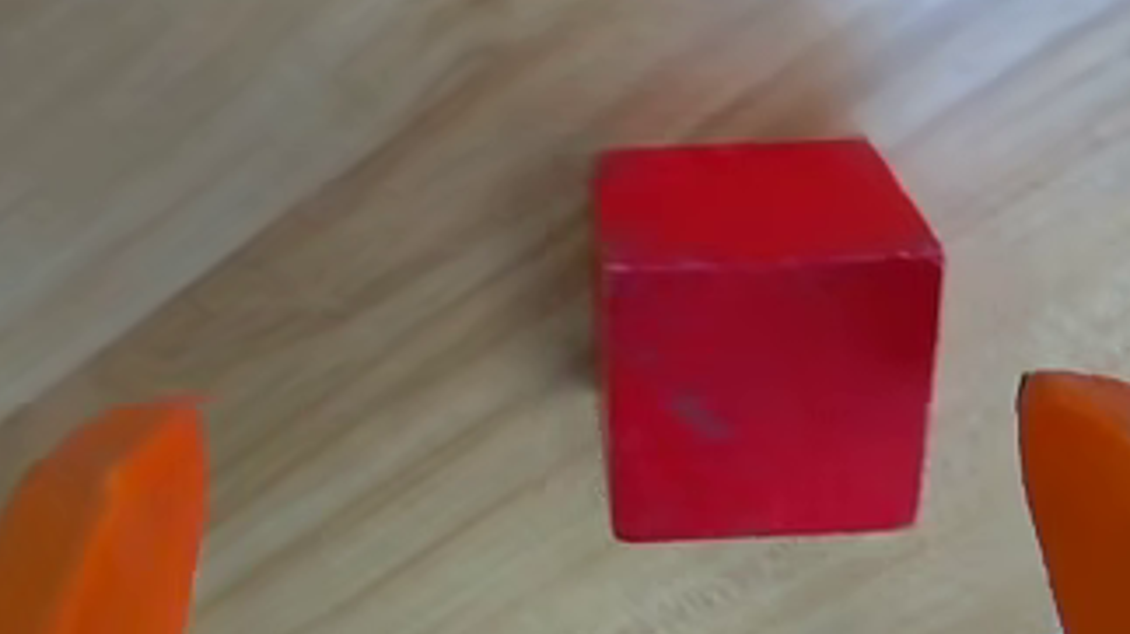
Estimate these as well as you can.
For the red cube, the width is 41 mm.
